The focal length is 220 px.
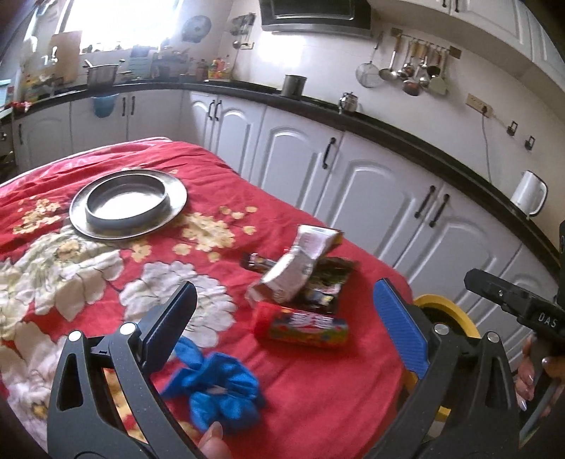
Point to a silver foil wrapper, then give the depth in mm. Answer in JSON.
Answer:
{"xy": [297, 268], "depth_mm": 228}

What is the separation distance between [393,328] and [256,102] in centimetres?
105.4

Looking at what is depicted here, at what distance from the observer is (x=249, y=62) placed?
58.26 inches

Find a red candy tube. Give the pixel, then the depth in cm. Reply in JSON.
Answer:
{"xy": [304, 327], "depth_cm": 17.7}

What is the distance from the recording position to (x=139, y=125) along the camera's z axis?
1116mm

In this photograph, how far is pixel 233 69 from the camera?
1.574 metres

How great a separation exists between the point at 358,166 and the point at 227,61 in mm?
1631

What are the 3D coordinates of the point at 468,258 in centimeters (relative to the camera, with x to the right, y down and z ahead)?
(64.7, 11.8, 54.5)

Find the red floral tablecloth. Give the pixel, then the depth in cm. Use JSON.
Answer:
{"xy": [311, 388], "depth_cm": 14.7}

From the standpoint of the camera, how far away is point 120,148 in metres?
0.439

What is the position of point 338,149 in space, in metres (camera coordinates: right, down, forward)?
(0.206, -0.280, 0.754)

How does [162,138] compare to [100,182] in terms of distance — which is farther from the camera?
[162,138]

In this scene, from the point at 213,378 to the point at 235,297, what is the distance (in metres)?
0.093

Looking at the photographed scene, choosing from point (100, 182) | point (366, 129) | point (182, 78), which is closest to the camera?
point (100, 182)

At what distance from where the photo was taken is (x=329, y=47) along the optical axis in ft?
3.468

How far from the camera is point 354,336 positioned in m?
0.202

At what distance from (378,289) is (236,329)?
13.6 cm

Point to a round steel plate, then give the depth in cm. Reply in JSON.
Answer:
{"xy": [127, 205], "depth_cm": 26.8}

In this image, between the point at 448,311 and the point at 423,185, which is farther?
the point at 423,185

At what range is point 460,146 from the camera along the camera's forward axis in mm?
822

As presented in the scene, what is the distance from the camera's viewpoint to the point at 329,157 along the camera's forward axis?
30.98 inches

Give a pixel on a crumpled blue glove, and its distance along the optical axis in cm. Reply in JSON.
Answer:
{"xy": [219, 385], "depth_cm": 12.1}
